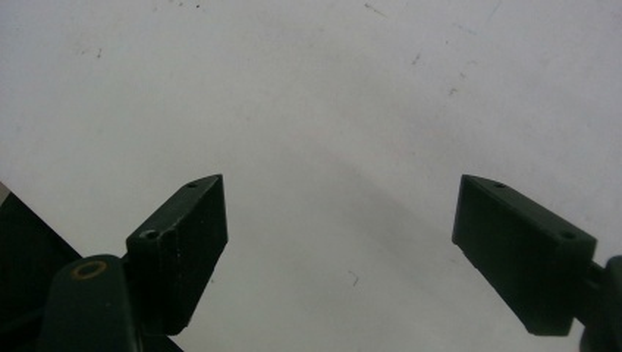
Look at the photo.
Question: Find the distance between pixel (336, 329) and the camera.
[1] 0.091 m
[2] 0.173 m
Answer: 2

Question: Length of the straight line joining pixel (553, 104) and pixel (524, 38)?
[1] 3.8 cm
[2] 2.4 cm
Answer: 1

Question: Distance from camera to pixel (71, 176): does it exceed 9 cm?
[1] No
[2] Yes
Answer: 2

